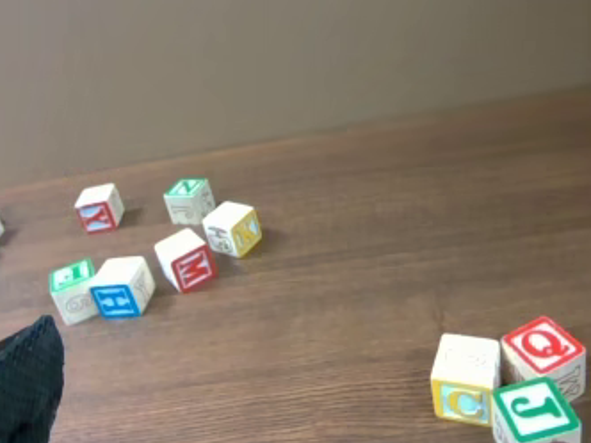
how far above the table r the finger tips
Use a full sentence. To bring its tips level with the table, the hand must descend 18.6 cm.
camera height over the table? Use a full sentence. The lens's height over the table is 25.9 cm.
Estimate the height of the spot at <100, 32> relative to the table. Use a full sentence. Measured up from the table, the spot at <100, 32> is at 14.5 cm.
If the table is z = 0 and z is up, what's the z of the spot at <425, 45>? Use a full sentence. Measured up from the table, the spot at <425, 45> is at 7.2 cm.
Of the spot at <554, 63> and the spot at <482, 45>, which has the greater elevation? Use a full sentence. The one that's higher is the spot at <482, 45>.
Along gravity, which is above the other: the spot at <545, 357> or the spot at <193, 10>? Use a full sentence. Of the spot at <545, 357> and the spot at <193, 10>, the spot at <193, 10> is higher.
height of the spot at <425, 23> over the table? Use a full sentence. Measured up from the table, the spot at <425, 23> is at 9.6 cm.
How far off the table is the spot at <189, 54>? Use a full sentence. The spot at <189, 54> is 10.7 cm above the table.
